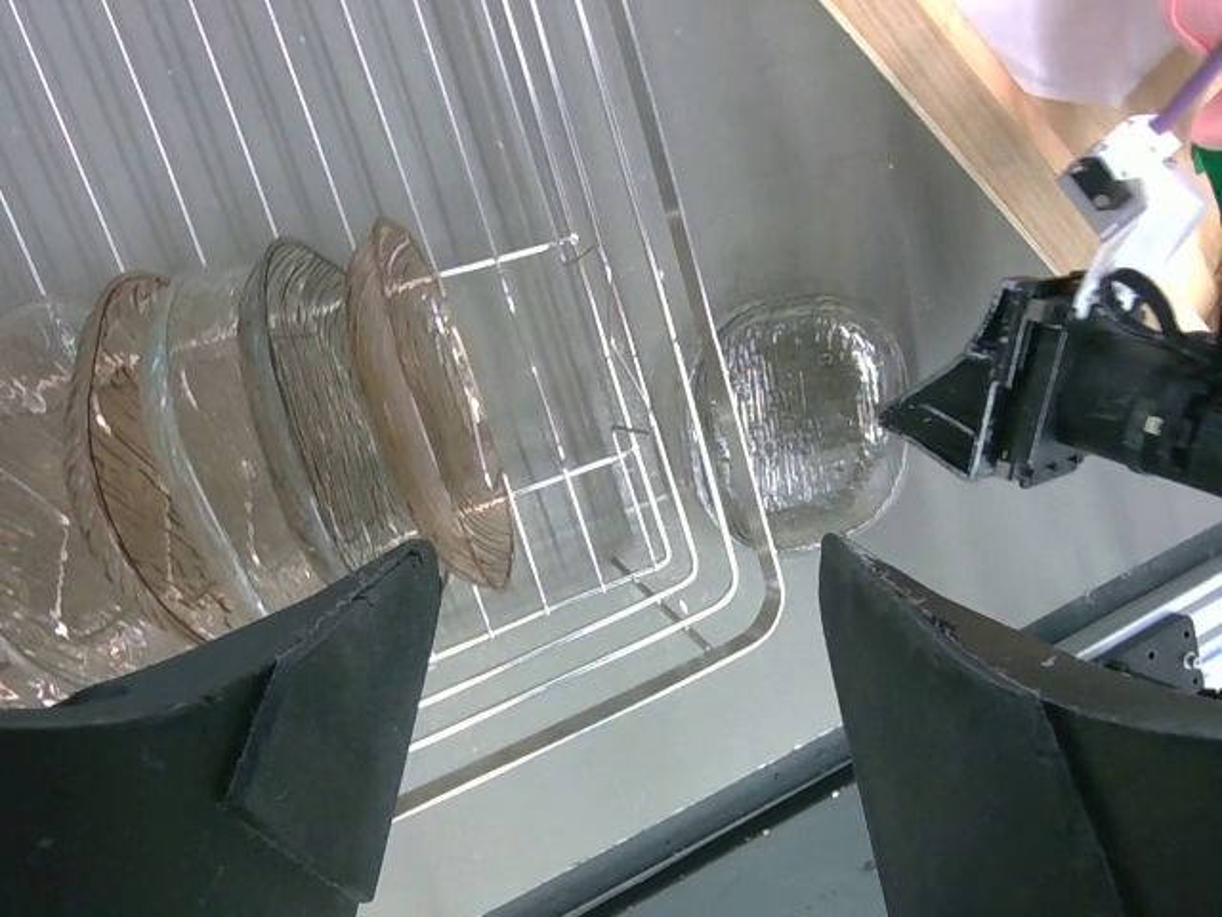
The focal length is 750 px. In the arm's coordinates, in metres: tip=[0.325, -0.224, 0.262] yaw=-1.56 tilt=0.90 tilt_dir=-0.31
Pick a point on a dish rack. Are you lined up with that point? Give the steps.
Dish rack: pixel (188, 132)
Going straight down, the gripper lands at: (457, 483)
Gap right in the picture ≈ -0.116 m
Gap up in the picture ≈ 0.158 m
Picture right, in the arm's axes = (cos(yaw), sin(yaw)) = (cos(-1.56), sin(-1.56)) = (0.011, -1.000)
Picture up, in the arm's axes = (-sin(yaw), cos(yaw)) = (1.000, 0.011)
Move = gap right × picture right + gap up × picture up = -0.116 × (0.011, -1.000) + 0.158 × (1.000, 0.011) = (0.157, 0.118) m
Target = tip + move = (0.325, -0.224) + (0.157, 0.118) = (0.482, -0.106) m
Distance to move = √(0.157² + 0.118²) = 0.196 m
Lined up (within 0.02 m)? 0.196 ≥ 0.02, so no
